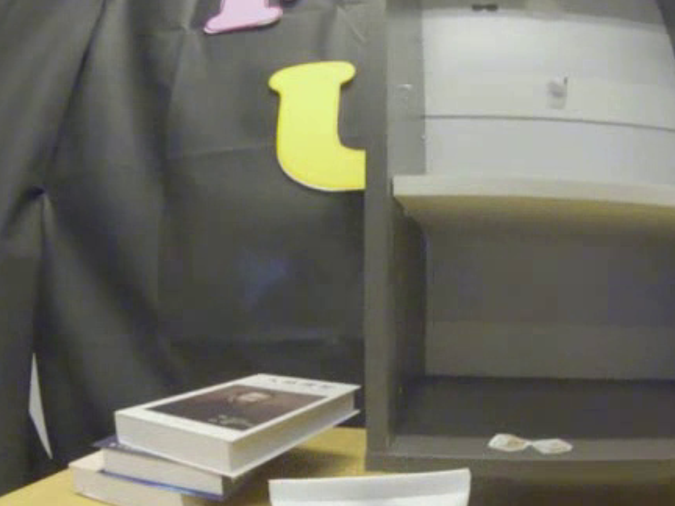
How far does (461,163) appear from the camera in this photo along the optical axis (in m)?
0.650

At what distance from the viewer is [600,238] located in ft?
1.675

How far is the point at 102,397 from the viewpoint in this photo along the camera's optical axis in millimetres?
992

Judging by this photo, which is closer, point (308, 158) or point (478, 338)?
point (478, 338)

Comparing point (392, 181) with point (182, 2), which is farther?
point (182, 2)

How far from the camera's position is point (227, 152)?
3.288 feet

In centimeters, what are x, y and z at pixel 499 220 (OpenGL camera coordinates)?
(14.5, 3.7, -43.8)

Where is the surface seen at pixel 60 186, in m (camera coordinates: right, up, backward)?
(-0.648, 0.208, -1.045)

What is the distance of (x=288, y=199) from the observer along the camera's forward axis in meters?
0.956

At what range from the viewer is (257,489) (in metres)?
0.543

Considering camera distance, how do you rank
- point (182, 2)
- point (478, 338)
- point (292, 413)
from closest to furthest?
1. point (292, 413)
2. point (478, 338)
3. point (182, 2)

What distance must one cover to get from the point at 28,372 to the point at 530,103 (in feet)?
3.607

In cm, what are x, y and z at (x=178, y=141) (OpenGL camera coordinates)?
(-34.3, 28.7, -103.3)

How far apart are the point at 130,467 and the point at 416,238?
1.380ft

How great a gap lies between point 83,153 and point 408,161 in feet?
3.005

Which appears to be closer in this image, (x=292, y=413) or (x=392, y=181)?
(x=392, y=181)

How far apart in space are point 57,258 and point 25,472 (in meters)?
0.549

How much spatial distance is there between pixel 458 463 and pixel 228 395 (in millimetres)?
350

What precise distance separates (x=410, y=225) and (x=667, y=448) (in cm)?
30.3

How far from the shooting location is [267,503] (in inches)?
19.79

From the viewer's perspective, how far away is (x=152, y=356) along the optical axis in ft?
3.280

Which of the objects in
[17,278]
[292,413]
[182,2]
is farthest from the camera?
[182,2]

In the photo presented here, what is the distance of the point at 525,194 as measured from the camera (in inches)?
12.54
